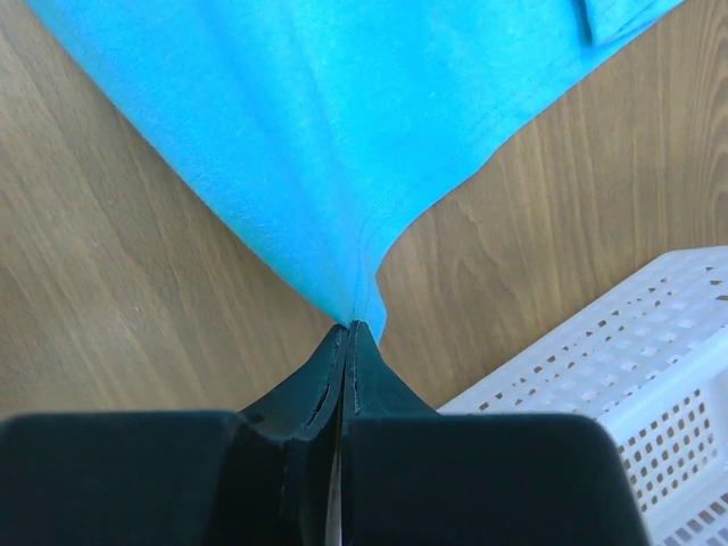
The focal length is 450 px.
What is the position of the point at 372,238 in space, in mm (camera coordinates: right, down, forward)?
(3, -18, 212)

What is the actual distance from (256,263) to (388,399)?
13.8 cm

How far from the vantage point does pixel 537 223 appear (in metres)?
0.240

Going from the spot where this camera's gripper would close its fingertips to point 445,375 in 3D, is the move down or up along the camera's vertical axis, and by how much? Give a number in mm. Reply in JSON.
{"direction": "down", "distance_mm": 36}

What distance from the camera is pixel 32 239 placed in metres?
0.181

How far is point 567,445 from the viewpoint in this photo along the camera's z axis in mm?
32

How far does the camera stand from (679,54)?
0.239 m

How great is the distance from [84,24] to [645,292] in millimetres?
283

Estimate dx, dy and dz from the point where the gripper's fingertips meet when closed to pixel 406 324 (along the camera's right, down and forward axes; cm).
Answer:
(2.6, 0.6, 8.6)

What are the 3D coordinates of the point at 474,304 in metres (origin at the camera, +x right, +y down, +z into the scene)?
(0.059, 0.015, 0.243)

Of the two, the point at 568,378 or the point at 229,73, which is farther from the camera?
the point at 568,378

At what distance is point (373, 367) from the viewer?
0.334ft

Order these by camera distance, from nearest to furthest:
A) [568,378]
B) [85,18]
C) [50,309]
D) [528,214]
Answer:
[85,18] → [50,309] → [568,378] → [528,214]

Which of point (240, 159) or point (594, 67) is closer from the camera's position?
point (240, 159)

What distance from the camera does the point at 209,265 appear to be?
0.202 meters

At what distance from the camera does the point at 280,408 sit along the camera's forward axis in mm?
79

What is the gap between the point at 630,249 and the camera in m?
0.263

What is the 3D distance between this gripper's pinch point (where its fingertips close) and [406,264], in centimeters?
8.5

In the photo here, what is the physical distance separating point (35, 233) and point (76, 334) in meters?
0.046

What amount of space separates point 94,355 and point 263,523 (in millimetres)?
190

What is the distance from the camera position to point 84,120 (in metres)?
0.175

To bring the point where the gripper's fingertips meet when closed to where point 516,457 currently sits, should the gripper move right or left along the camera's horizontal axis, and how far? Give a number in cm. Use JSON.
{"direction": "right", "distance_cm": 1.6}

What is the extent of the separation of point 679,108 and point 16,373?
35.8 cm

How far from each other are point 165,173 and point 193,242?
31 mm

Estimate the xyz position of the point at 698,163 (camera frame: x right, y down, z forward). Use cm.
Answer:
(19.7, -6.7, 26.3)

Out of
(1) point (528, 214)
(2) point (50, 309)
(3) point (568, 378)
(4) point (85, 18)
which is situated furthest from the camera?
(1) point (528, 214)

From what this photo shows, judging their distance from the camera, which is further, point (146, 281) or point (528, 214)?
point (528, 214)
